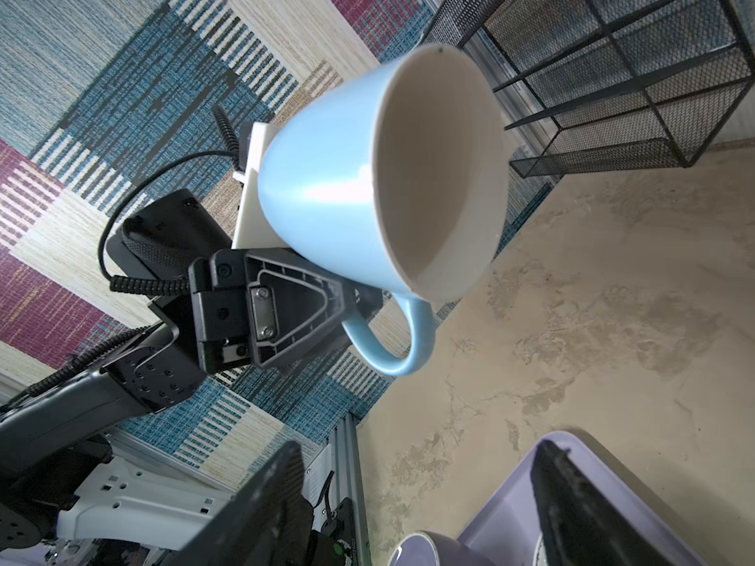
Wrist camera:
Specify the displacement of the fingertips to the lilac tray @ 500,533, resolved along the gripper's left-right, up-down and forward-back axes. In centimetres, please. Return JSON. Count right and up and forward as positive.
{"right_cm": 8.7, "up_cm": -28.0, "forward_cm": 12.0}
